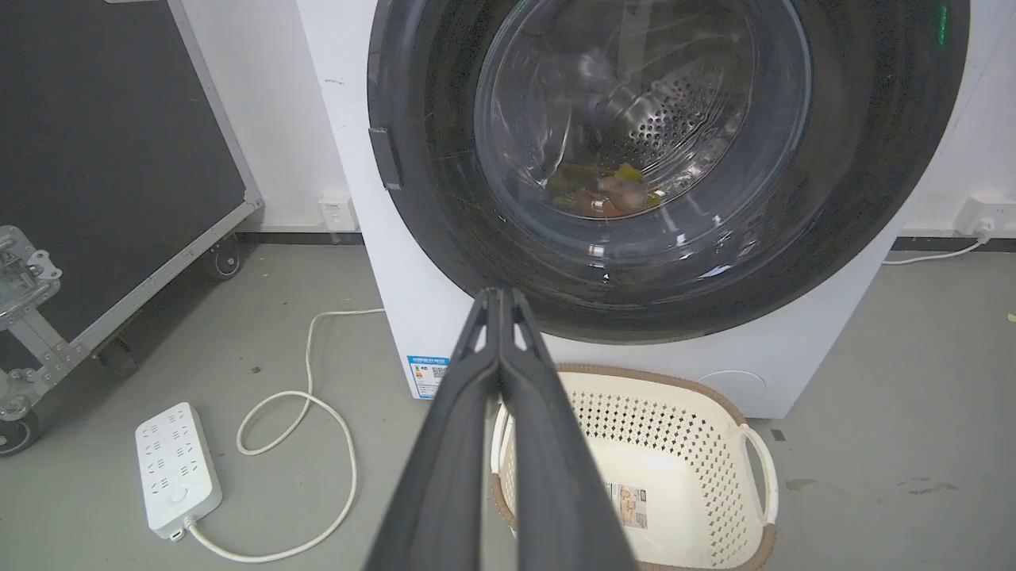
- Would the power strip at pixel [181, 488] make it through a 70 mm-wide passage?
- no
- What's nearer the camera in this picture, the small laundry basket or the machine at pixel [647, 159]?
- the machine
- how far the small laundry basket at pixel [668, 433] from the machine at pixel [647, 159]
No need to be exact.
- 404 mm
